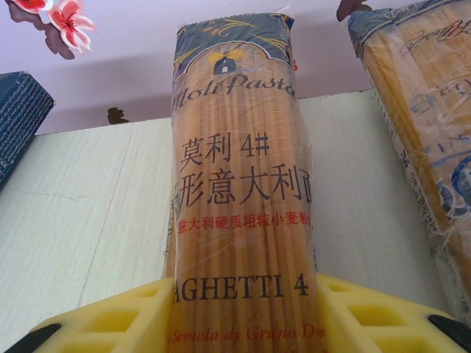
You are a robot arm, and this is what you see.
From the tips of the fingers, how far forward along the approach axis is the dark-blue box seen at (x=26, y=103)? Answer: 0.131 meters.
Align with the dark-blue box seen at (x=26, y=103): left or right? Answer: Left.
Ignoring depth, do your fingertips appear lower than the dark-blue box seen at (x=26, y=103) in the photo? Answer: Yes.
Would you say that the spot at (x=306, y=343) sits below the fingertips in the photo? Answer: Yes.
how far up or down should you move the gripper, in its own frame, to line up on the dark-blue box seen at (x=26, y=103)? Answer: 0.036 meters up.
